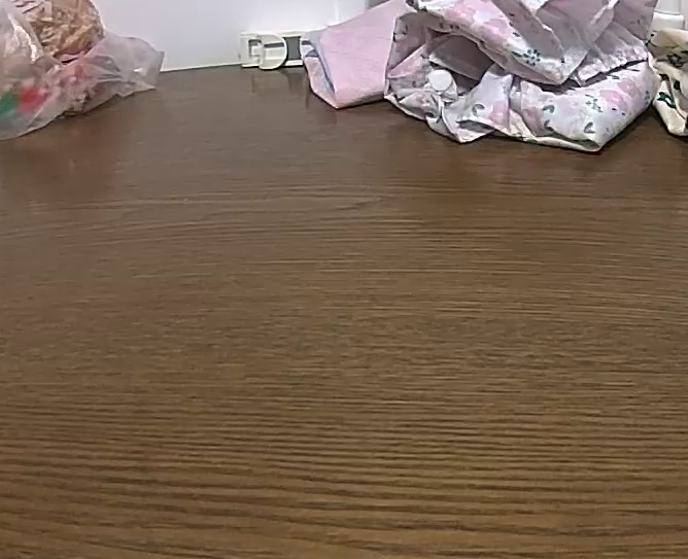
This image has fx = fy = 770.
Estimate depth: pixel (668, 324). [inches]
9.5
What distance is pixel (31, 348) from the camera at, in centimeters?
26.1
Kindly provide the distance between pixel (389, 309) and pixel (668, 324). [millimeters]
96
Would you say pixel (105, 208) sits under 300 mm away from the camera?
no
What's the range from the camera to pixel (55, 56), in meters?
0.568
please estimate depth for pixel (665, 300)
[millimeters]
256
